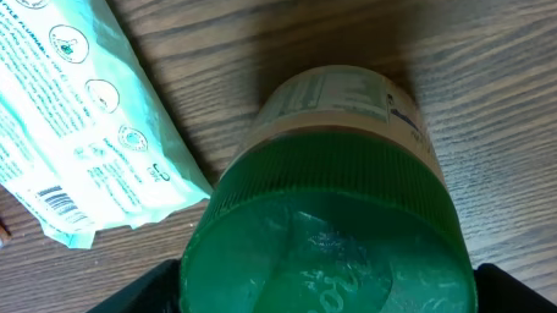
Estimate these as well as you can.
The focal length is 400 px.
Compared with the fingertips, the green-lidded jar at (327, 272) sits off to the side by 1 millimetre to the left.
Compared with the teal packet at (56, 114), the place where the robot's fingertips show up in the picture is lower.
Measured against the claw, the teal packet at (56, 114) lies left.
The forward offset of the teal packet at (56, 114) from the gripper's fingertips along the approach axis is 58 millimetres.
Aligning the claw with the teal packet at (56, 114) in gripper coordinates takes 99 millimetres to the left and 20 millimetres up.
